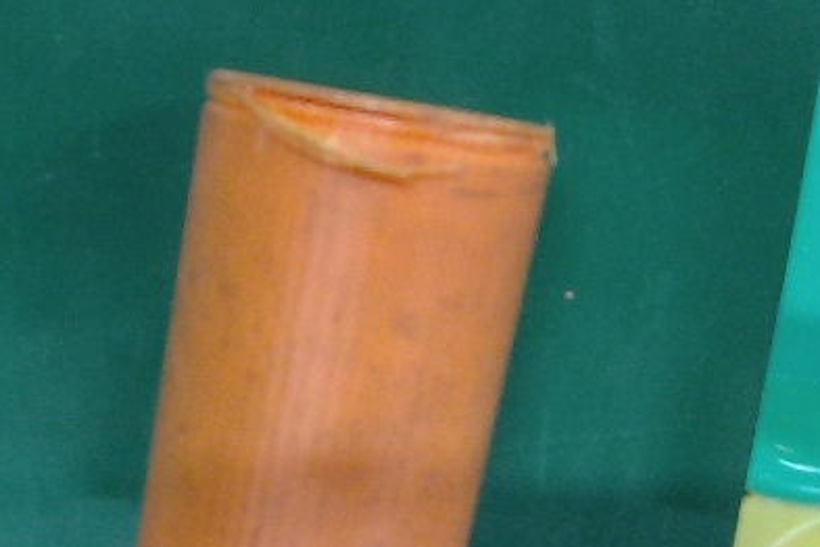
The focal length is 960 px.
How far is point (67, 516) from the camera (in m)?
0.156
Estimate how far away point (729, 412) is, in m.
0.155
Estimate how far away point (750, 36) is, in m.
0.142
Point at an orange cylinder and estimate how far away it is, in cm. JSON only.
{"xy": [359, 234], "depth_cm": 12.0}
